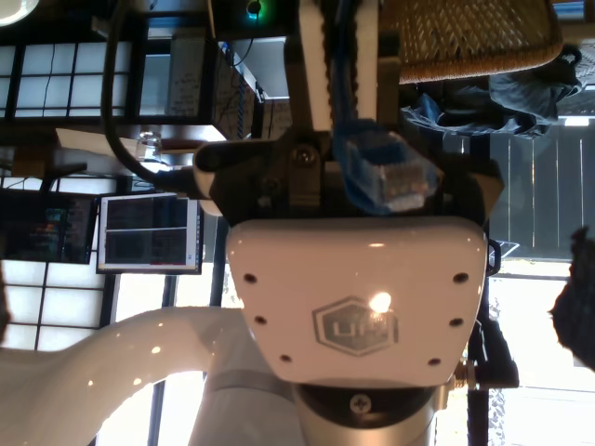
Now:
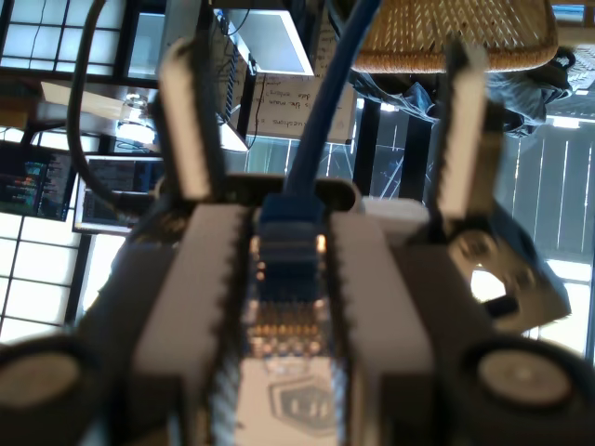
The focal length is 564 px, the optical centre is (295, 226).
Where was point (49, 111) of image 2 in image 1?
[65, 157]
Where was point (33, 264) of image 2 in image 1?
[61, 308]
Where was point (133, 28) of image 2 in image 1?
[141, 70]
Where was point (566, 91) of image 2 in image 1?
[575, 87]
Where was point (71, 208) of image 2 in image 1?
[93, 250]
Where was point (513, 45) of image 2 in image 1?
[518, 45]
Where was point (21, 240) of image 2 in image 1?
[47, 286]
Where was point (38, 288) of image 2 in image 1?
[67, 333]
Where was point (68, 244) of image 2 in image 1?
[93, 286]
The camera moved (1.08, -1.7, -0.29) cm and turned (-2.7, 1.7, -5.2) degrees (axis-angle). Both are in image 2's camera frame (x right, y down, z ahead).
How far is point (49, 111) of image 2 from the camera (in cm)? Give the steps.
Match in image 1: (65, 157)
Lens distortion: small
With the camera's turn undone = (65, 157) rotated by (2.7, -1.7, 5.2) degrees = (52, 107)
Shift in y = 107 - 111 = -4 px, too small to triangulate
Depth by eye ≈ 203.0 cm
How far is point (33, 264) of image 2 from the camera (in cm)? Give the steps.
Match in image 1: (61, 308)
Lens distortion: small
With the camera's turn undone = (61, 308) rotated by (2.7, -1.7, 5.2) degrees = (37, 260)
Shift in x = 37 - 33 = 4 px, too small to triangulate
Depth by eye ≈ 243.1 cm
